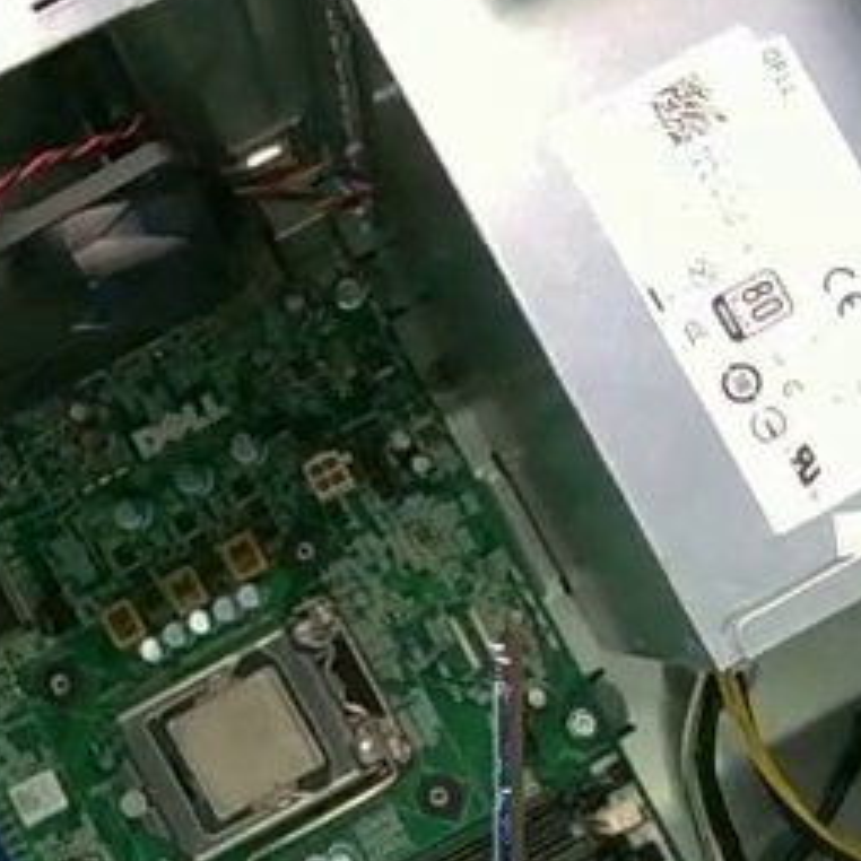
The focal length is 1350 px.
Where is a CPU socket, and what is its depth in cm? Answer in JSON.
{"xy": [276, 737], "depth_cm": 35.5}
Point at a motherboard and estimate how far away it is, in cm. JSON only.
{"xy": [49, 764], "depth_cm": 36.0}
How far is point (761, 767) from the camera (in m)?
0.338
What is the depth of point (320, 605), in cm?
35.7
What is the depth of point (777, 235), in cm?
22.3
